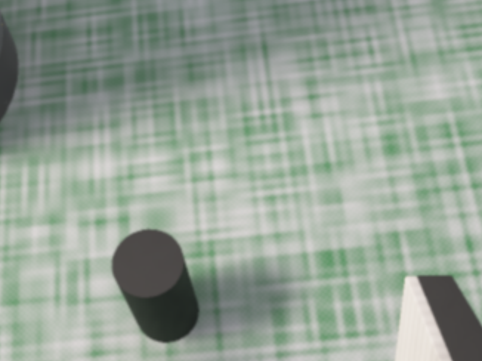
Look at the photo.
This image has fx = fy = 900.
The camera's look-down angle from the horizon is 62°.
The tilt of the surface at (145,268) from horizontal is 0°.
